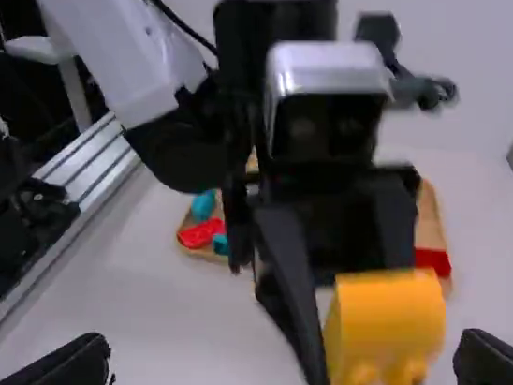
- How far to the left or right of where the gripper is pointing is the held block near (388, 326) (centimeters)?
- 3.0 cm right
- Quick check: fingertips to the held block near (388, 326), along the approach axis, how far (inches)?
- 0.5 in
